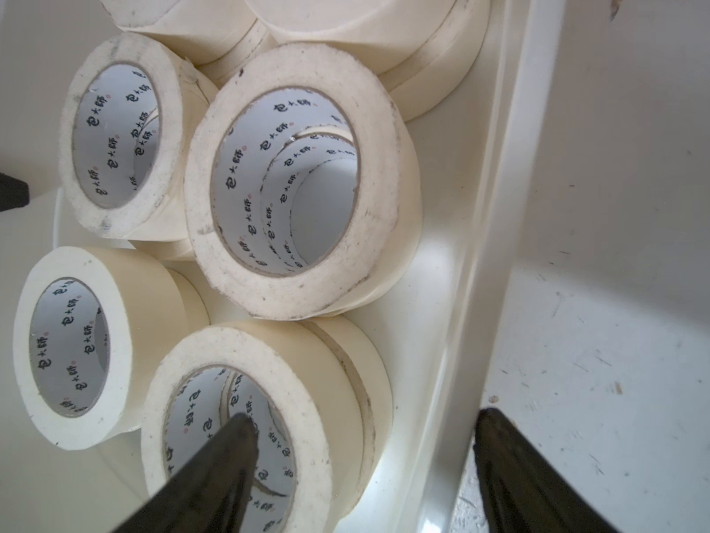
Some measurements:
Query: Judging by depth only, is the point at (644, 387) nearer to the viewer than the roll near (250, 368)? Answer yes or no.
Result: No
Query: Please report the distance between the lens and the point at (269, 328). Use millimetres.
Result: 125 millimetres
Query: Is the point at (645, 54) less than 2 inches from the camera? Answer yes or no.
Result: No
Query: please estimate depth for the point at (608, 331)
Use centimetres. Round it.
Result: 15 centimetres
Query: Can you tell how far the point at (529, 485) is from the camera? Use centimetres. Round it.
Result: 7 centimetres
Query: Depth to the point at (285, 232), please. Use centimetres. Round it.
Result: 17 centimetres
